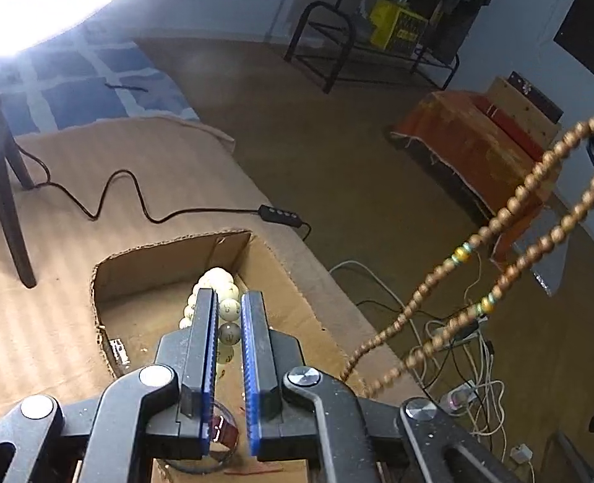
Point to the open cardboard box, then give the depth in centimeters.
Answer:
(164, 275), 34.3 centimeters

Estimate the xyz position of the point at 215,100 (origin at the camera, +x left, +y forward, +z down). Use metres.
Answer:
(0.290, 1.303, -0.514)

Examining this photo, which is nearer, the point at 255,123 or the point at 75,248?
the point at 75,248

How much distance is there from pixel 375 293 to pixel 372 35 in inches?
59.13

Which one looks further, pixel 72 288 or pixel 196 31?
pixel 196 31

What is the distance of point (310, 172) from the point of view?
4.002ft

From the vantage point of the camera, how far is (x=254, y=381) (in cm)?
8.3

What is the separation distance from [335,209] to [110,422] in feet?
3.60

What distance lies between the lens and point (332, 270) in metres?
0.95

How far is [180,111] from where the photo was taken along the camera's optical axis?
1.930 feet

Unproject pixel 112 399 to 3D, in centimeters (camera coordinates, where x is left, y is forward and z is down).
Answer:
(3.7, 6.8, 3.4)

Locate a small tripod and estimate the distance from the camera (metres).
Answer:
[2, 185], 0.241 metres

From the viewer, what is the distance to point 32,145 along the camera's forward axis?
39.1 centimetres

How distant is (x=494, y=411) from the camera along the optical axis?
0.88 m

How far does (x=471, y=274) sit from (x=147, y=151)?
1.13 metres

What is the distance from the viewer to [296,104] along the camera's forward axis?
1.52 metres

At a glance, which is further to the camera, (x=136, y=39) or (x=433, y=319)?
(x=136, y=39)

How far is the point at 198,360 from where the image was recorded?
0.09 metres

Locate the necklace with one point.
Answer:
(506,216)

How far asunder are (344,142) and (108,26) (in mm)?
971
